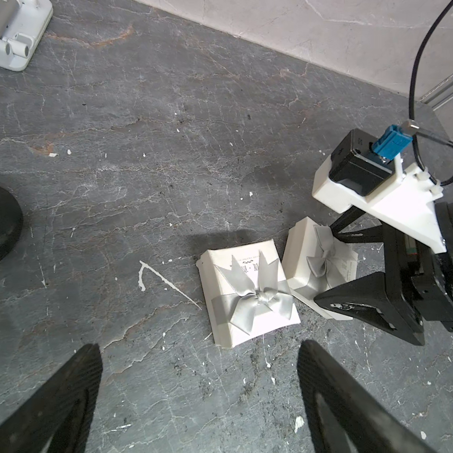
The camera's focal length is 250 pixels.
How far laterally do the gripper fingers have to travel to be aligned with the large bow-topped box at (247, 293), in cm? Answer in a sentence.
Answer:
For the fingers to line up with the large bow-topped box at (247, 293), the hand should shift 4.0 cm right.
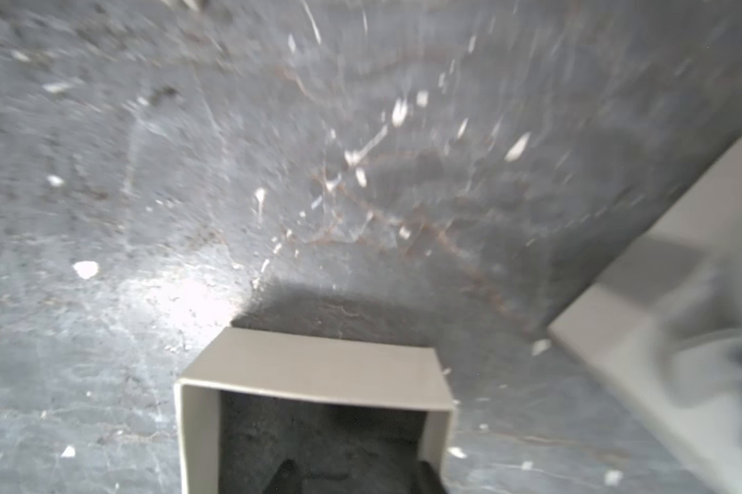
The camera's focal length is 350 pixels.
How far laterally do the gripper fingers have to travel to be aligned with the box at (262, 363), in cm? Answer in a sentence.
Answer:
For the fingers to line up with the box at (262, 363), the hand should shift 3.4 cm left.
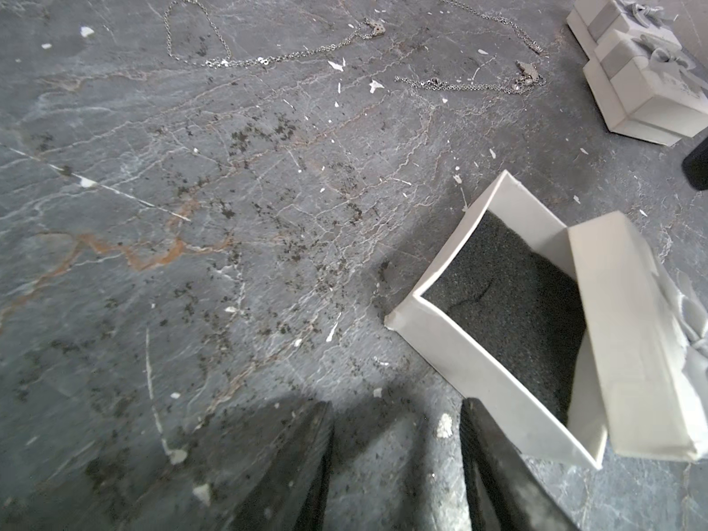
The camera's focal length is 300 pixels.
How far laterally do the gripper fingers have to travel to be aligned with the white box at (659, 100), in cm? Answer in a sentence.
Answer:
For the fingers to line up with the white box at (659, 100), the hand should shift 18.9 cm right.
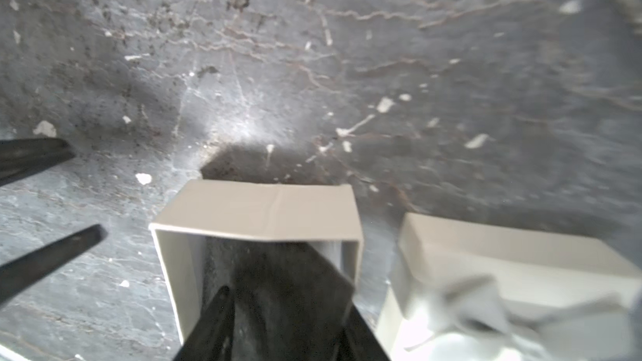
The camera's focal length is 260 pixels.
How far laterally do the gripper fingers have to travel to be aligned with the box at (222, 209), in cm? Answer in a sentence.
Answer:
For the fingers to line up with the box at (222, 209), the hand should shift 2.9 cm left.
